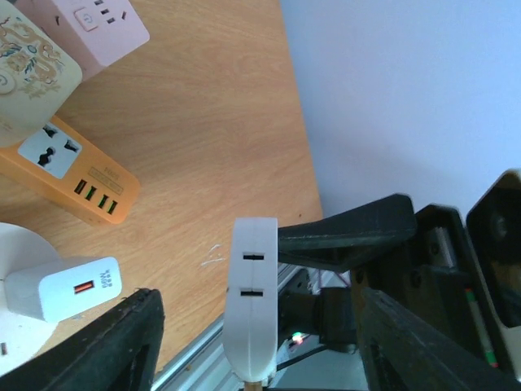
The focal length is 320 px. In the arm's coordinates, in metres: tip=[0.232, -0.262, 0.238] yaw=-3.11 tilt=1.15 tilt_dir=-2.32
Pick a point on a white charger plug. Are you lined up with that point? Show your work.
White charger plug: at (53, 291)
Spot straight below the gripper: (236, 304)
Error right in the image ≈ 0.011 m (as if seen from straight overhead; perspective puts the point's pixel left of the landing spot)
Error up in the image ≈ -0.001 m
Image right, in the arm's axes = (cos(yaw), sin(yaw)) = (cos(-3.11), sin(-3.11)) = (-1.000, -0.032)
Image up, in the arm's axes = (-sin(yaw), cos(yaw)) = (0.032, -1.000)
Move = error right × image right + error up × image up = 0.011 × (-1.000, -0.032) + (-0.001) × (0.032, -1.000) = (-0.011, 0.001) m
New position = tip + move = (0.232, -0.262) + (-0.011, 0.001) = (0.221, -0.261) m
Length of the move = √((-0.011)² + 0.001²) = 0.011 m
Lined up (within 0.02 m)? 0.011 < 0.02, so yes
